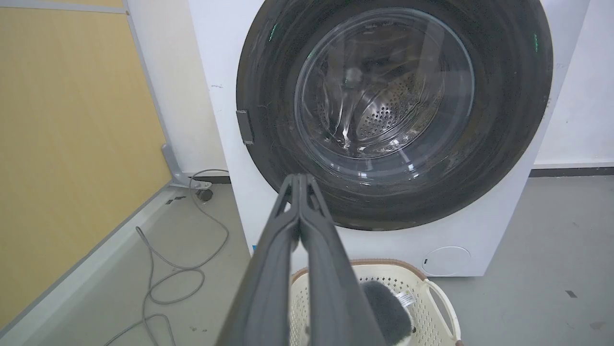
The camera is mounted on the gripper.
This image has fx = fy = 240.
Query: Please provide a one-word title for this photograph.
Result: Laundry
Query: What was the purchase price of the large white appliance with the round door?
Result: The purchase price of the appliance cannot be determined from the photograph.
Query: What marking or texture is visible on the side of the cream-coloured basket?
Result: Small perforated holes
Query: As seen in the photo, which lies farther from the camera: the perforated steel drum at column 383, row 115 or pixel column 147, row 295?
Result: pixel column 147, row 295
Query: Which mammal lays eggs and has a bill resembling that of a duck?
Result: The platypus
